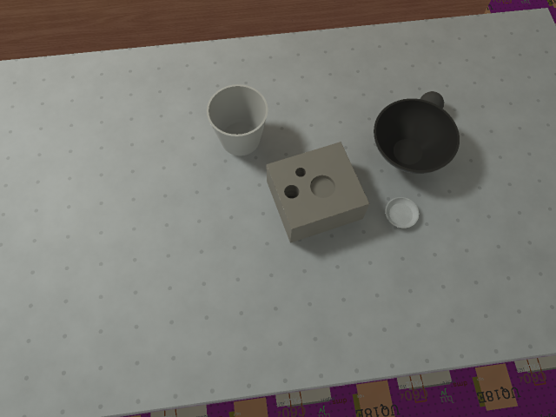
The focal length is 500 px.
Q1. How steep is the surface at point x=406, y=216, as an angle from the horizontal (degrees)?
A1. 0°

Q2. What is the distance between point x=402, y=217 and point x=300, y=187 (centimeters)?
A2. 16.9 centimetres

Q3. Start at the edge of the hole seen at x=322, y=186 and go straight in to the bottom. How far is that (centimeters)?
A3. 0.8 centimetres

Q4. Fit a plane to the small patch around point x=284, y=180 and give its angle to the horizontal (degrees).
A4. 0°

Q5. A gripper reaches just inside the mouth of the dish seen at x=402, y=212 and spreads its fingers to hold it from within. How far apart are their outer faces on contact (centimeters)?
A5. 4.7 centimetres

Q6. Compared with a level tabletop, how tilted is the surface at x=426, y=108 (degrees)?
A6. 66°

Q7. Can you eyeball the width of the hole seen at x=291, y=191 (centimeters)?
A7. 2.1 centimetres

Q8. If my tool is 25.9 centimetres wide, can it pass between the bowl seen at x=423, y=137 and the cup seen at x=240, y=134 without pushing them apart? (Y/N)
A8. N

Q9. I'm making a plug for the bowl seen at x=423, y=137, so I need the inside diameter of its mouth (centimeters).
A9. 12.2 centimetres

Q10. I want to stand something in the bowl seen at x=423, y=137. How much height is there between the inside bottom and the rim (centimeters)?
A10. 5.3 centimetres

